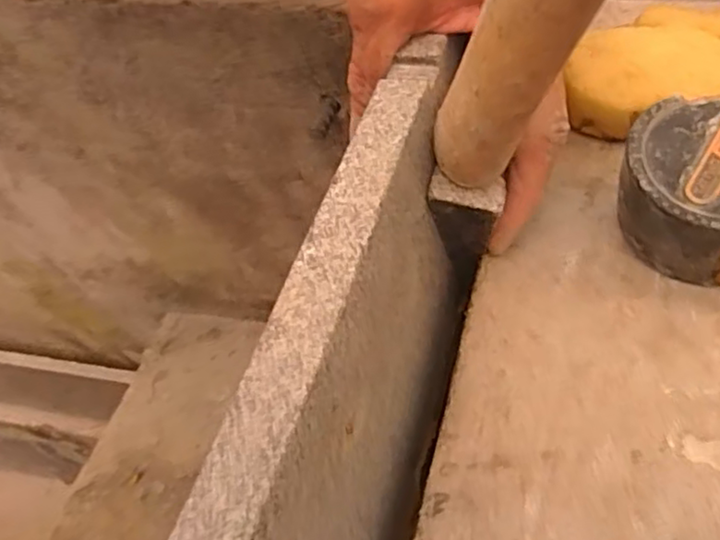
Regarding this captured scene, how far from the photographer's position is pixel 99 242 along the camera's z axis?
769 millimetres

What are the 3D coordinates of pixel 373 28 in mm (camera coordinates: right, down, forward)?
(6, -85, 232)

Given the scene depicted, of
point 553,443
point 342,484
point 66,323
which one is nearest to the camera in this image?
point 342,484

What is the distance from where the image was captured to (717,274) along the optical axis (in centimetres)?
21.8

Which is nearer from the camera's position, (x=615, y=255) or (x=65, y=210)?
(x=615, y=255)

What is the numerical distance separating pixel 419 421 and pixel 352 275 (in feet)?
0.318

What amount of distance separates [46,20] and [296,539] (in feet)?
1.443

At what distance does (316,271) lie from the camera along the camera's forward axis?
0.185 meters

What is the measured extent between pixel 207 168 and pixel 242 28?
0.179 meters

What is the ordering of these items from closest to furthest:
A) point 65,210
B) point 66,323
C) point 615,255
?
1. point 615,255
2. point 65,210
3. point 66,323

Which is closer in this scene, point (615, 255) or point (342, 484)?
point (342, 484)

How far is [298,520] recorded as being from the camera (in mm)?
165

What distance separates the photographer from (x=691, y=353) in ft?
0.722

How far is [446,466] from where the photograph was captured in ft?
0.724

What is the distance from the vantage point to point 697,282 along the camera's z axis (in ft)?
0.760

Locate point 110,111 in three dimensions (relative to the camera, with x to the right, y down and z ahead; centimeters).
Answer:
(-18.9, -12.4, 55.5)

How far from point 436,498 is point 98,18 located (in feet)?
1.307

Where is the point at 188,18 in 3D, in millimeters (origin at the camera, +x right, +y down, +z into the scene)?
(-105, -160, 441)

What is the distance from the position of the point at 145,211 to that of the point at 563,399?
21.29 inches

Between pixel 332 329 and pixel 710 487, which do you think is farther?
pixel 710 487

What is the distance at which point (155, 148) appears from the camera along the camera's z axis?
23.02 inches

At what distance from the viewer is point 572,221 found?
0.877 ft
